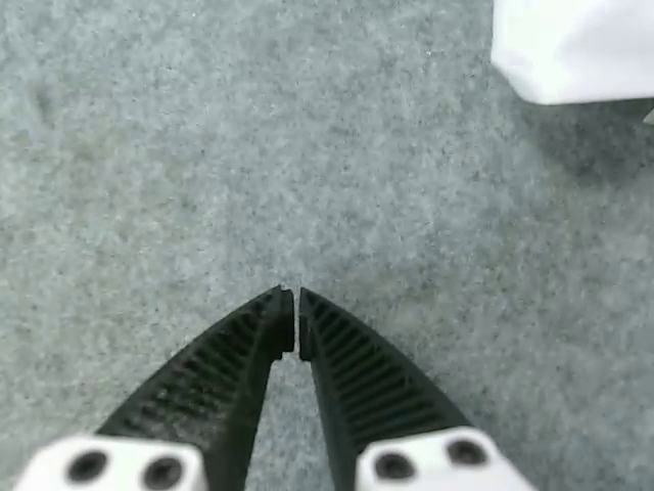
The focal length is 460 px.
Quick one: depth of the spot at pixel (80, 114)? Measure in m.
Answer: Looks like 0.155 metres.
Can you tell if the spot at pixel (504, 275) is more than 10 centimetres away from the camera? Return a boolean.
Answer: True
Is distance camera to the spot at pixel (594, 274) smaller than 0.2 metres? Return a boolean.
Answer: True
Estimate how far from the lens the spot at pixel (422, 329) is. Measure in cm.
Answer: 14.0 centimetres.
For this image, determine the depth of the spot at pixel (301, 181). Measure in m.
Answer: 0.148 metres or so.
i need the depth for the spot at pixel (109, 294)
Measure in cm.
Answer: Roughly 14.5 centimetres.
